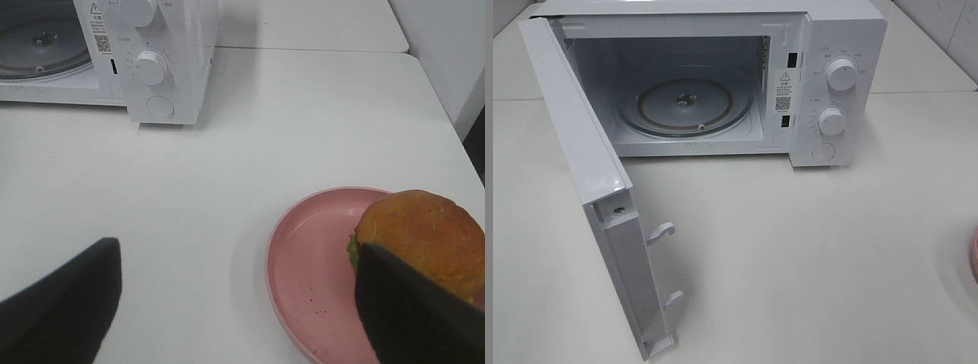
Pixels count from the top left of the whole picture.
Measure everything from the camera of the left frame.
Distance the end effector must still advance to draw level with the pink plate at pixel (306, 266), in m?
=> About 0.219 m, forward only.
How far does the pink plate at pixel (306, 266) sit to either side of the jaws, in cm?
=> My estimate is 7.0 cm right.
